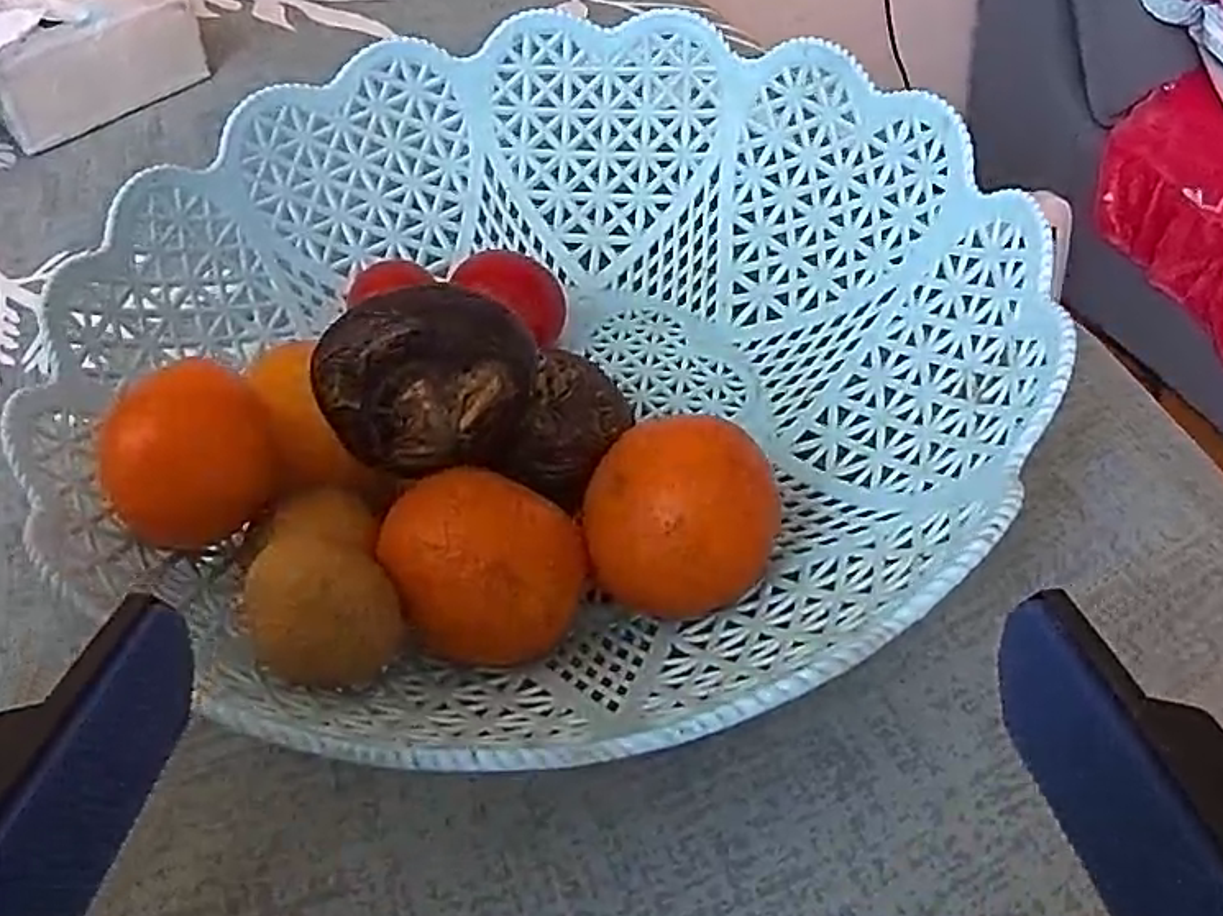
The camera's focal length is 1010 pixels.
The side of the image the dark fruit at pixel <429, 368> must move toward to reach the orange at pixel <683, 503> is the right.
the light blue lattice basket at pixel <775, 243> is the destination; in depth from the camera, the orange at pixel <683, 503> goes farther
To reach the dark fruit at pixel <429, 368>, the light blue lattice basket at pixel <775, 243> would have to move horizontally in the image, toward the left.
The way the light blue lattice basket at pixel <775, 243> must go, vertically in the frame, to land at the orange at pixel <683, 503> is down.
